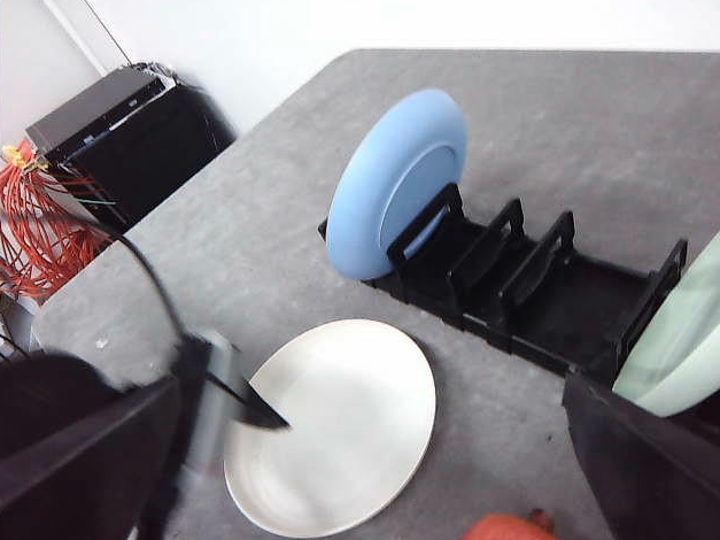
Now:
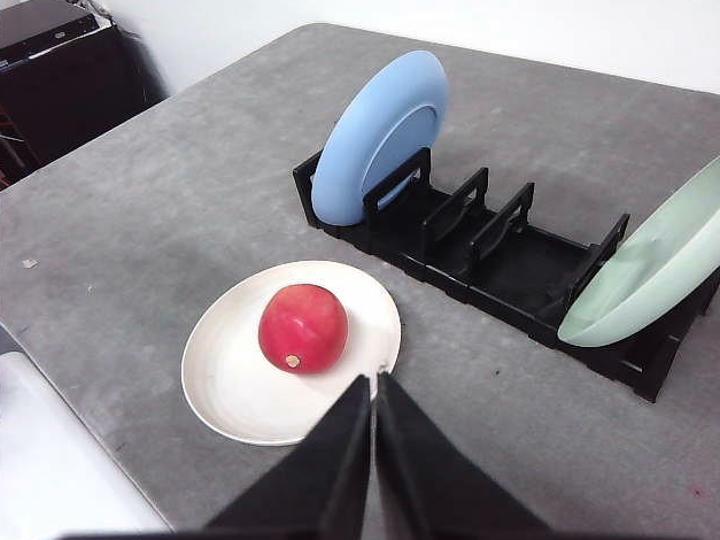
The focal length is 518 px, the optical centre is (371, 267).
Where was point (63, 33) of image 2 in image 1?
[136, 101]
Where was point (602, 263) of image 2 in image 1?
[665, 294]
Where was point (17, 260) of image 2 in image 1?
[92, 340]
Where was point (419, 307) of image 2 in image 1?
[460, 361]
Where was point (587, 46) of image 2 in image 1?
[637, 24]
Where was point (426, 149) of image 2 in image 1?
[452, 185]
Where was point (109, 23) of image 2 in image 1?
[174, 82]
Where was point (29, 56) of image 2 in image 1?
[109, 128]
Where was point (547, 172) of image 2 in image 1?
[599, 183]
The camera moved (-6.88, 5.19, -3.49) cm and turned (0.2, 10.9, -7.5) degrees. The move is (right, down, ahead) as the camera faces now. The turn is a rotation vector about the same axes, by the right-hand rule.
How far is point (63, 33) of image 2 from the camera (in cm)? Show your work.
Match in image 1: (136, 101)
Lens distortion: small
With the camera's turn undone = (136, 101) rotated by (-0.2, -10.9, 7.5) degrees = (33, 45)
Parallax in x = 33 - 63 = -30 px
Pixels from centre = 33 - 371 = -338 px
Depth = (focal length * move right - pixels from centre * move ahead) / parallax = (518 * (-6.88) - (-338) * (-3.49)) / (-30) = (-3563.84 - 1179.62) / (-30) = -4743.46 / (-30) = 158.1 cm
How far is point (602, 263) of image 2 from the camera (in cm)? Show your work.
Match in image 1: (665, 294)
Lens distortion: small
With the camera's turn undone = (665, 294) rotated by (-0.2, -10.9, 7.5) degrees = (541, 322)
Parallax in x = 541 - 602 = -61 px
Pixels from centre = 541 - 371 = 170 px
Depth = (focal length * move right - pixels from centre * move ahead) / parallax = (518 * (-6.88) - 170 * (-3.49)) / (-61) = (-3563.84 - (-593.3)) / (-61) = -2970.54 / (-61) = 48.7 cm
